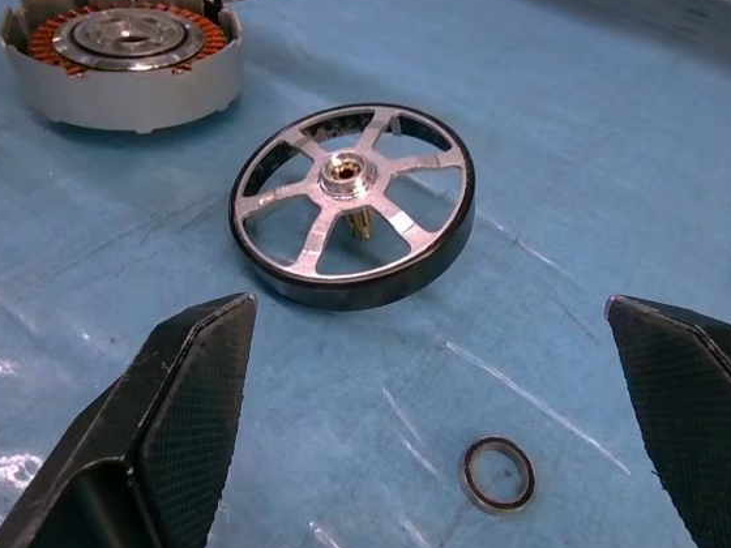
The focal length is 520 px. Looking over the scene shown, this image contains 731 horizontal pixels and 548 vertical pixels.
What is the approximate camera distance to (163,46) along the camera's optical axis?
0.214 metres

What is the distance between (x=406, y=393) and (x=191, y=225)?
99 millimetres

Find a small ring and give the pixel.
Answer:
[499, 472]

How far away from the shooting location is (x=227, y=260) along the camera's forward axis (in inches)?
7.06

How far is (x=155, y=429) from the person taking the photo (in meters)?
0.061

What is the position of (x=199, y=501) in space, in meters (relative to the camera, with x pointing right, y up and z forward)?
(-0.023, -0.032, 0.072)

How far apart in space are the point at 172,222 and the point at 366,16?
21.3 cm

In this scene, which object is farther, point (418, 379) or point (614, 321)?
point (418, 379)

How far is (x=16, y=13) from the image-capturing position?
20.7 centimetres

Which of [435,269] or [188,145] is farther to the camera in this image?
[188,145]

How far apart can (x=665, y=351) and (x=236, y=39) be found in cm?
20.9

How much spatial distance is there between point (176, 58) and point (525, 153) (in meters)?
0.162

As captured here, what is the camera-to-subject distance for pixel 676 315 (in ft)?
0.273

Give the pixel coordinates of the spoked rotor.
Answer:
(350,205)

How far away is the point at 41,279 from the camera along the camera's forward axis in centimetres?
16.4

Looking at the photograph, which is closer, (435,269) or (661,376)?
(661,376)

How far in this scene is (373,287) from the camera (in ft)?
0.506

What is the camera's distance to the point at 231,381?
0.087m

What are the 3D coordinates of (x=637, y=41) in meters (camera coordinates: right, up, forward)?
(0.201, 0.172, 0.369)
